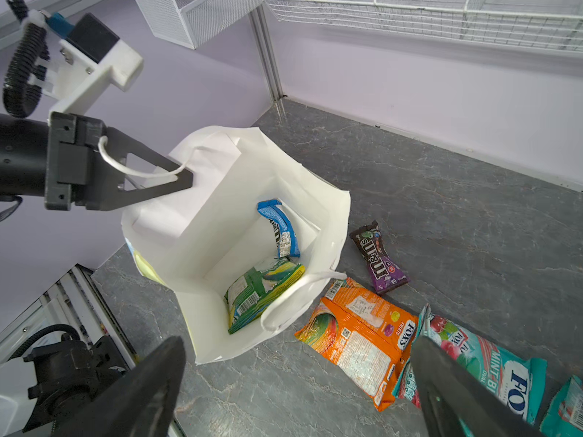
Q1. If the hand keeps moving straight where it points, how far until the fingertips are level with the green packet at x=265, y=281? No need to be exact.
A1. roughly 23 centimeters

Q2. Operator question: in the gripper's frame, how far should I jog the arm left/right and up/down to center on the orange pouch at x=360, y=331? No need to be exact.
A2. 10 centimeters to the right and 22 centimeters down

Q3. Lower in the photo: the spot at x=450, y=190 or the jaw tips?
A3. the jaw tips

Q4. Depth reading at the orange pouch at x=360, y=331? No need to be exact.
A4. roughly 37 centimeters

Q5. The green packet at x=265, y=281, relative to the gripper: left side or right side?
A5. left

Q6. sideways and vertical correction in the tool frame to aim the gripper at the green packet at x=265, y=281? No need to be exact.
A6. 5 centimeters to the left and 17 centimeters down

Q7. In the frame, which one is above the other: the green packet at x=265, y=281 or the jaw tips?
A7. the green packet at x=265, y=281

